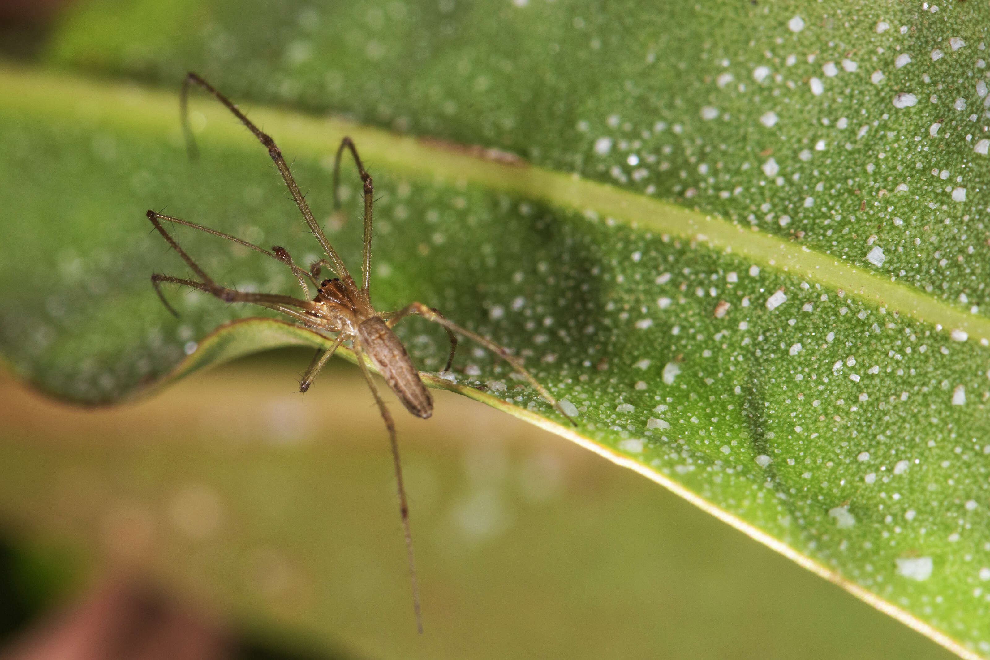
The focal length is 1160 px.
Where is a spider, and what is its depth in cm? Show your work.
Pixel: (333, 302)
Opposite edges: (182, 84), (420, 630)
Size in pixels = √((420 − 182)² + (630 − 84)²) = 596 px
Actual size ≈ 2.5 cm
Distance = focal length × actual size ÷ size in pixels = 1160 × 2.5 ÷ 596 = 4.9 cm
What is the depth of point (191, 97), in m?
0.05
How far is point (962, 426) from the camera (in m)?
0.04
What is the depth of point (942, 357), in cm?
4.0
